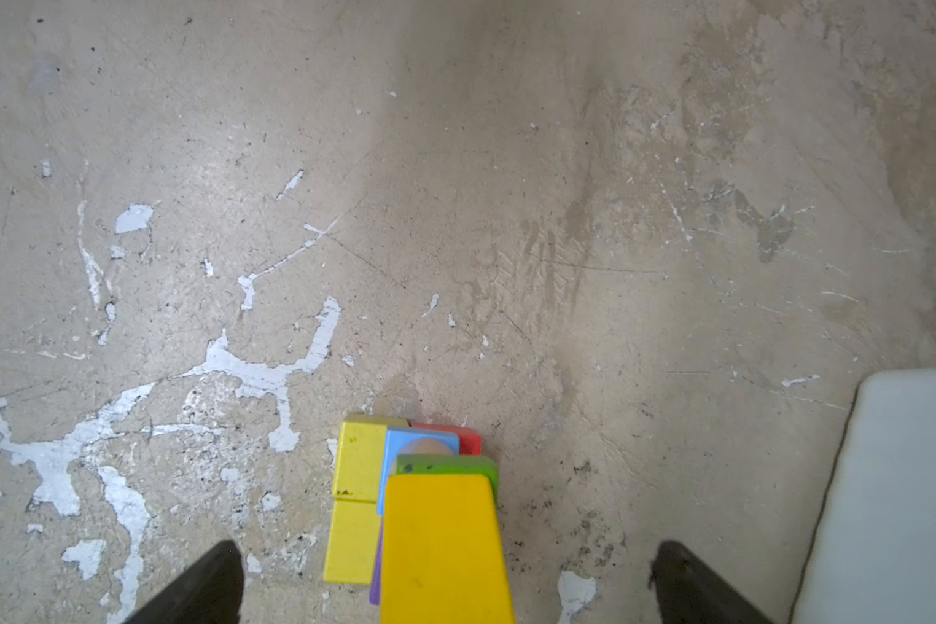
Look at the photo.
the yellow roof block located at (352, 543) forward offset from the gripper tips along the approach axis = 2.1 inches
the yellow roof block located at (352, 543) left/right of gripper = left
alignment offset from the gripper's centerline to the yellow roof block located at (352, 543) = left: 1.4 inches, down: 2.4 inches
